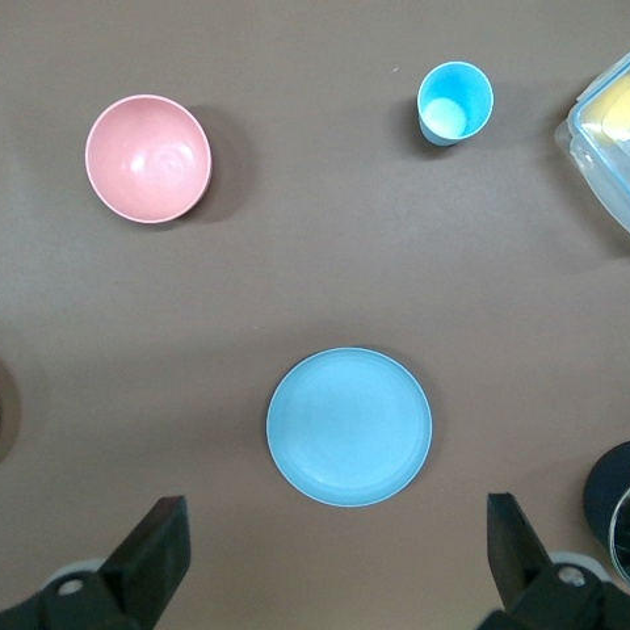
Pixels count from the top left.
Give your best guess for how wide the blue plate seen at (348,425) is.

20.5 centimeters

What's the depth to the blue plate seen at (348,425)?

63.3 centimeters

